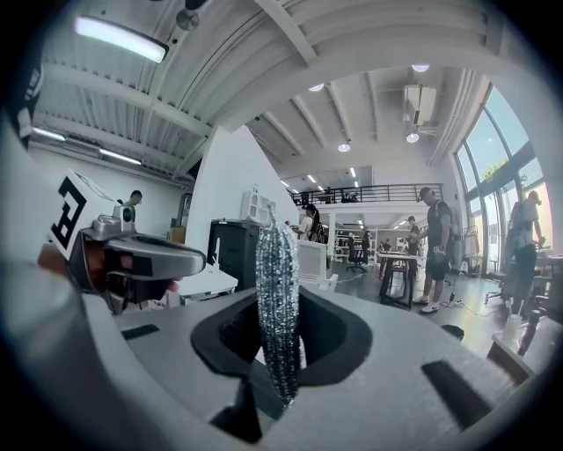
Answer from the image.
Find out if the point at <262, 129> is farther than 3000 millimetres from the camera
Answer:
yep
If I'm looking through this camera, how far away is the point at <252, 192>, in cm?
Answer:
300.4
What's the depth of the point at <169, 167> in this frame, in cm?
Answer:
300.5
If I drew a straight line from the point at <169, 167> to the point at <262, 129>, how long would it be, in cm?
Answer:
392.4
